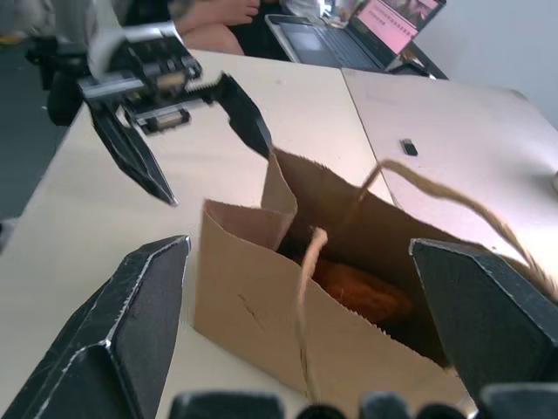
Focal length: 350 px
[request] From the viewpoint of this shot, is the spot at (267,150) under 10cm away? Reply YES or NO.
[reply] NO
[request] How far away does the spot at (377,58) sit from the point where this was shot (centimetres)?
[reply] 100.7cm
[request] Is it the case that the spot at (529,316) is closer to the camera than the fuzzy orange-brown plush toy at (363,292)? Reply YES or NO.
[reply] YES
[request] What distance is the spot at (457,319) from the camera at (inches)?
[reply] 3.2in
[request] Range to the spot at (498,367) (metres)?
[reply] 0.068m
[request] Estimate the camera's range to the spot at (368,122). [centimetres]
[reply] 54.8cm
